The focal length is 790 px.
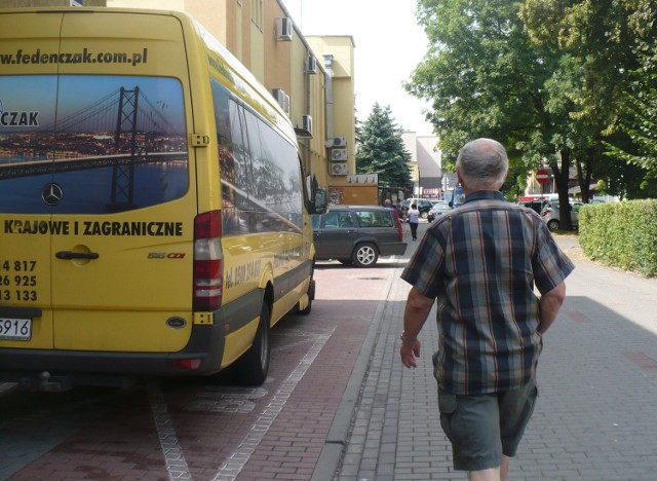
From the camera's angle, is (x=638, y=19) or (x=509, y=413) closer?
(x=509, y=413)

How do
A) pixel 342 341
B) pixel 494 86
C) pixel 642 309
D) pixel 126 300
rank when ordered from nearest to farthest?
1. pixel 126 300
2. pixel 342 341
3. pixel 642 309
4. pixel 494 86

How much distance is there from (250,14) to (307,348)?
19845mm

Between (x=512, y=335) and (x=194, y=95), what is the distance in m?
2.96

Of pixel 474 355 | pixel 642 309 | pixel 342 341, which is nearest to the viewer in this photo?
pixel 474 355

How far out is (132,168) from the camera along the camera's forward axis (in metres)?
5.26

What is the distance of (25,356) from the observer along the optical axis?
5.21 m

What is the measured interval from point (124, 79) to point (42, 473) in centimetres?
256

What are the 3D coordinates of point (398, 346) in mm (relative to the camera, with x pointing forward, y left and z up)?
(9492, -842, -1272)

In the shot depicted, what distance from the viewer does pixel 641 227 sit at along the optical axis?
16.3 m

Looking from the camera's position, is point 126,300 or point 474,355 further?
point 126,300

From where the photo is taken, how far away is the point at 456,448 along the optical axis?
10.5 feet

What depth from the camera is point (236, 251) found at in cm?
577

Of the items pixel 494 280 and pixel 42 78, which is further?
pixel 42 78

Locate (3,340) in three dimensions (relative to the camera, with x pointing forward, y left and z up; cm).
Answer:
(527, 216, -67)

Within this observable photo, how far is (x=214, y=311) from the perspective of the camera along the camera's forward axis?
5230 mm

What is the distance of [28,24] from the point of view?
212 inches

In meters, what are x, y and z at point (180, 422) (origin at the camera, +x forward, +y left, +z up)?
(6.09, 1.14, -1.40)

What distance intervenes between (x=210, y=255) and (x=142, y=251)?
45 cm

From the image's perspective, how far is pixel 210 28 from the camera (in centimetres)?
2308

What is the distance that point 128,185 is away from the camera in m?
5.25

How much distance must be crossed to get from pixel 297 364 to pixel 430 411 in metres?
2.33

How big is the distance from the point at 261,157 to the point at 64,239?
2420 mm
